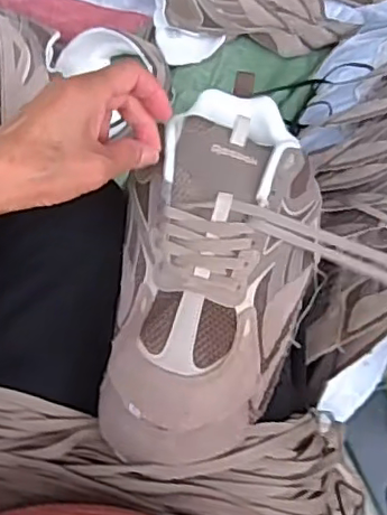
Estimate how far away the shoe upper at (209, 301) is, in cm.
45.6
